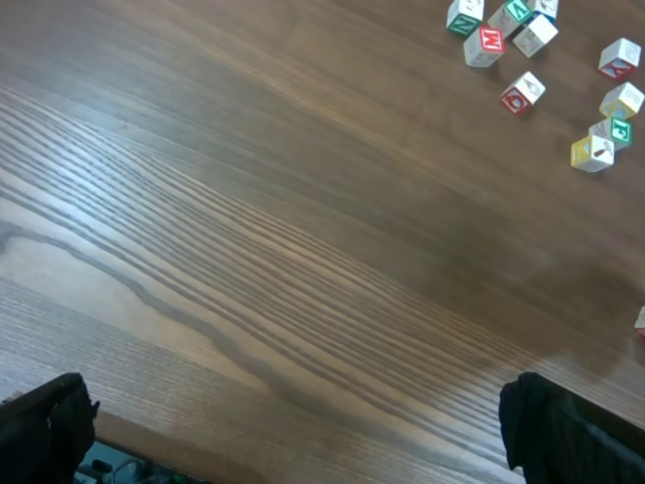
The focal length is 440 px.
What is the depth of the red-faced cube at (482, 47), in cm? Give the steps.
True size ≈ 4.3 cm
Edge pixels: (464, 47), (504, 47)
Apparent size = 504 − 464 = 40 px
Distance = focal length × true size ÷ apparent size = 440 × 4.3 ÷ 40 = 47.3 cm
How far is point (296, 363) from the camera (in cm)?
40.1
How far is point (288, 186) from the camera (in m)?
0.433
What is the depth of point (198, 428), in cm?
37.4
